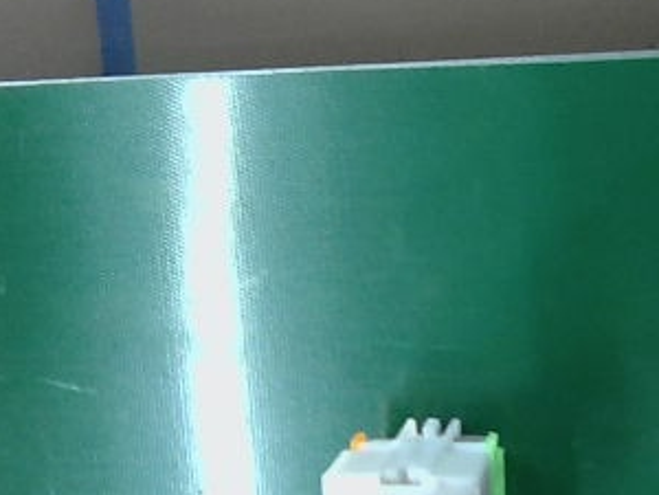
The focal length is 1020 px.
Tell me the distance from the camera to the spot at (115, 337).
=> 0.240 meters
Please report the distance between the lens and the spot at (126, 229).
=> 0.235 meters
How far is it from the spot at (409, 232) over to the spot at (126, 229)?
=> 0.065 meters
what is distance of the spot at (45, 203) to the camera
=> 0.240 meters
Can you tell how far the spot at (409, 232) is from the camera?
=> 0.216 meters
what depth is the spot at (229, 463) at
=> 0.236 meters
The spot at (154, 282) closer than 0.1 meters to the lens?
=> No
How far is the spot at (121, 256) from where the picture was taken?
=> 0.236 meters
